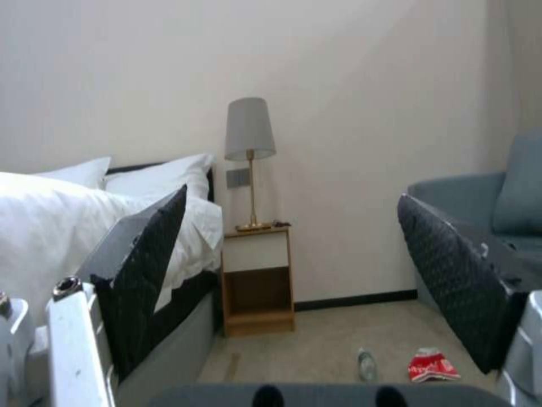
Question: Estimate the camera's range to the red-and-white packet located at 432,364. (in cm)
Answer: 99.3

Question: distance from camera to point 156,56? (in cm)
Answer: 198.8

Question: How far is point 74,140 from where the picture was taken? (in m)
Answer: 2.011

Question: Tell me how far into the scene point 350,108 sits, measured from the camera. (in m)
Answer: 1.924

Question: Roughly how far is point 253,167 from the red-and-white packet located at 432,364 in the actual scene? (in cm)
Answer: 134.4

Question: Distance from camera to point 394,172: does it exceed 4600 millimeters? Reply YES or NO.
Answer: NO

